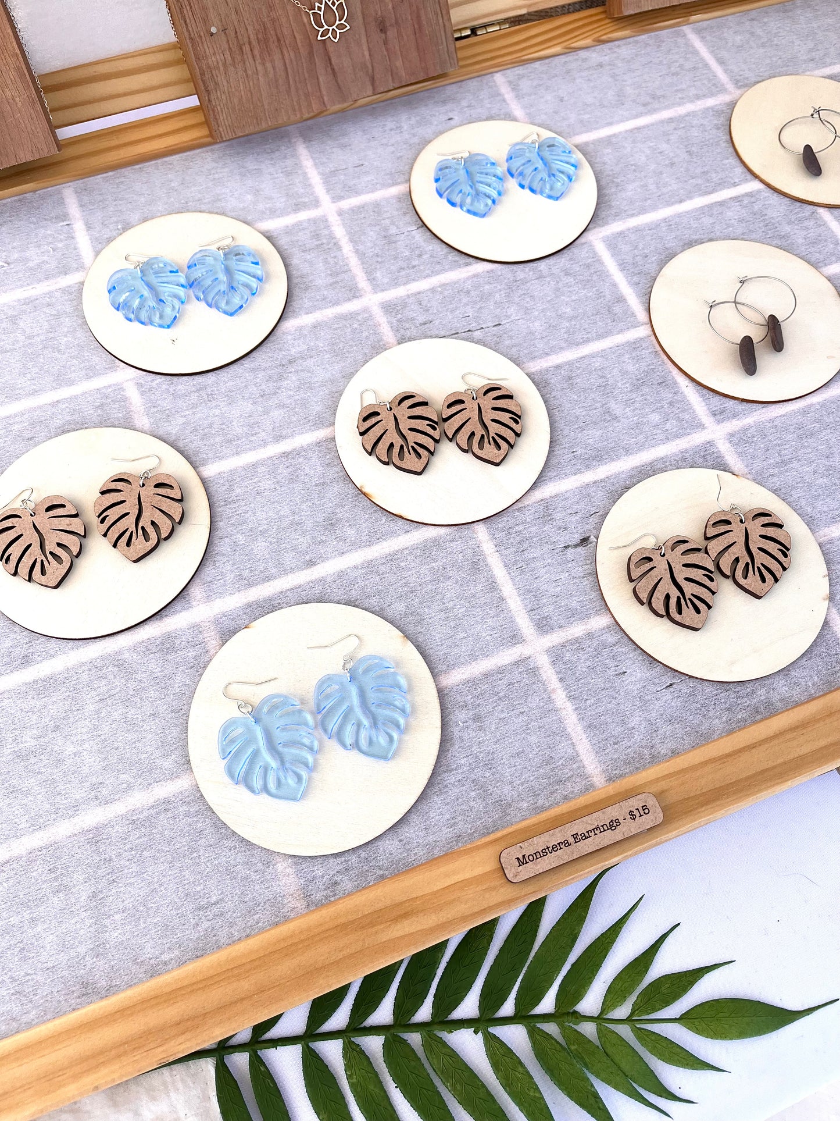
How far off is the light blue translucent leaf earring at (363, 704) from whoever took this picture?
~18.9 inches
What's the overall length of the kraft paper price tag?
~2.3 inches
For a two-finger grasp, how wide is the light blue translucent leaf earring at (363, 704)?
~1.3 inches
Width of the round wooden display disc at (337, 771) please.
~3.5 inches
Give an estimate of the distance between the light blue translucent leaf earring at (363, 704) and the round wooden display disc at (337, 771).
~1.0 inches
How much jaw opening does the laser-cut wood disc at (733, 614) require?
~3.5 inches
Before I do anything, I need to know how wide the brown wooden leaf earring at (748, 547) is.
~1.2 inches
